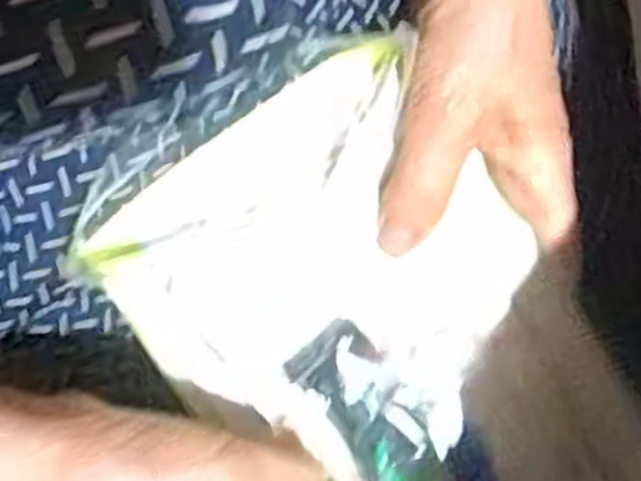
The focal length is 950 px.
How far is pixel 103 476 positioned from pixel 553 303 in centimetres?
17.0

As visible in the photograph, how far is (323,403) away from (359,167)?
88 millimetres

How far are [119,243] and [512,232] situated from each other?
0.466ft

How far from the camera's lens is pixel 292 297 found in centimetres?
35.5

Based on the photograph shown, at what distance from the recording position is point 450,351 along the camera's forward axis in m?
0.35

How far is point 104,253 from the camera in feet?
1.11

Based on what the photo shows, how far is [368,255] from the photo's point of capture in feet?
1.16

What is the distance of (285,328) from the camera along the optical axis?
0.35 metres

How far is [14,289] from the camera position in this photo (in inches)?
13.37

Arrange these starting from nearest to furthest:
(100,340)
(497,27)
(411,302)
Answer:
(497,27) → (411,302) → (100,340)

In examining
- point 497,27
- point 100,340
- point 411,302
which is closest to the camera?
point 497,27

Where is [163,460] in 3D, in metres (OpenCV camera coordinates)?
(-0.047, 0.066, 0.293)

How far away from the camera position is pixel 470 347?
1.138ft

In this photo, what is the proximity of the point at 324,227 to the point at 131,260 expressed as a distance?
7.1 centimetres

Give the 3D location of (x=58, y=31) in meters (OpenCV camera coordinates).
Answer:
(-0.044, -0.035, 0.160)

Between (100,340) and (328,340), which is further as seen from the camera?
(100,340)

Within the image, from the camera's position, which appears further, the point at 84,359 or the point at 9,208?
the point at 84,359

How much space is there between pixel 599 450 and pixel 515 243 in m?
0.09

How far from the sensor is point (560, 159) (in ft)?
1.10

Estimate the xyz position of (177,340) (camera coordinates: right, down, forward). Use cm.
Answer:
(-5.1, 3.6, 34.8)

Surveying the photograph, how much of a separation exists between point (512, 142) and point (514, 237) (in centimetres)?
3.7

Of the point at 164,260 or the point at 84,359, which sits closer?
the point at 164,260

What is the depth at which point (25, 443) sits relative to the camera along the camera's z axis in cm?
28.5
